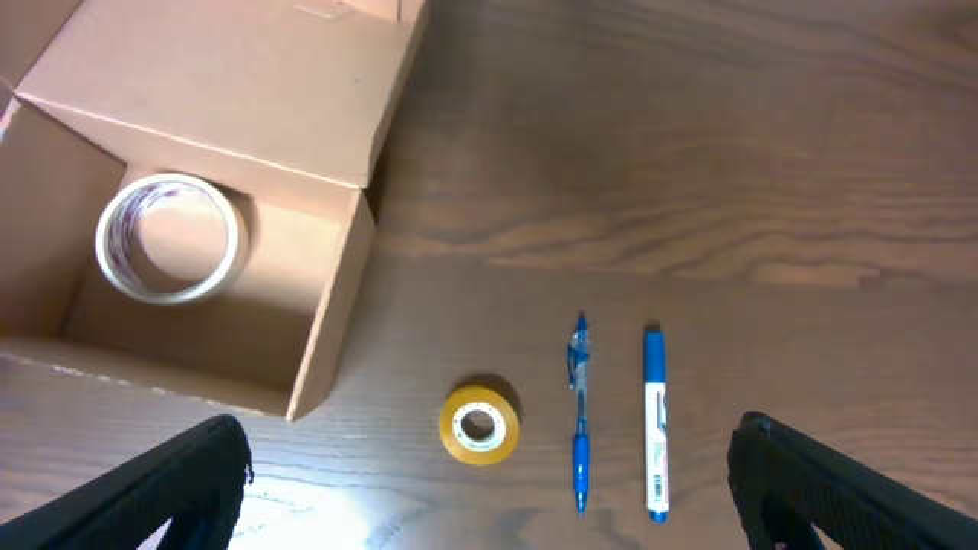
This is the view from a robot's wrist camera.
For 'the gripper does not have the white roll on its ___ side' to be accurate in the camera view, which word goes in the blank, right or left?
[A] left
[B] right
[B] right
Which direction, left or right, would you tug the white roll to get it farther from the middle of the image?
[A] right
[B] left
[B] left
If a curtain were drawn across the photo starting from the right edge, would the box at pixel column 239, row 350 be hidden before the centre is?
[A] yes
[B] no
[B] no
